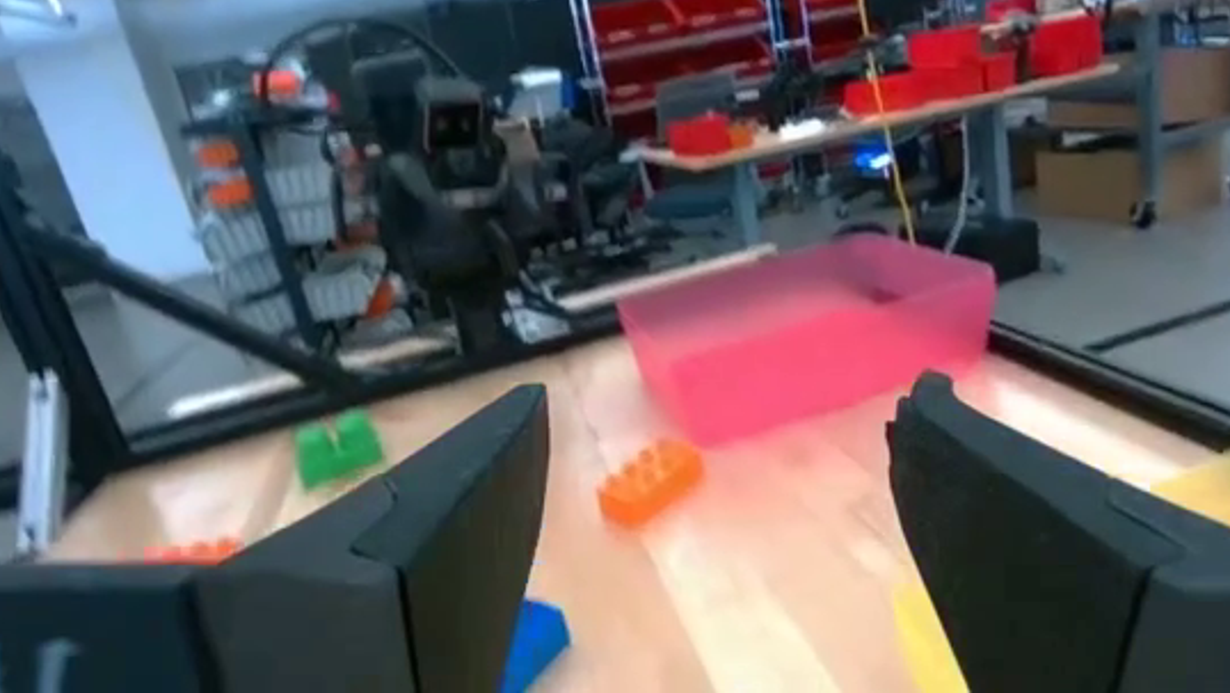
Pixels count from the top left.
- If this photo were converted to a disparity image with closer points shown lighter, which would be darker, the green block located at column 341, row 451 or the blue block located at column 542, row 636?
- The green block
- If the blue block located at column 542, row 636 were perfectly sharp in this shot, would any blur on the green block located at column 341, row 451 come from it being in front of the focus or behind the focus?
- Behind the focus
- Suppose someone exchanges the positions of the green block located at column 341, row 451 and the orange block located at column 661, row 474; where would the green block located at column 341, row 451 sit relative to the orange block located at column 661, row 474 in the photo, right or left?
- Right
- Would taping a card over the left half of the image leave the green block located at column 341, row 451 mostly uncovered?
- No
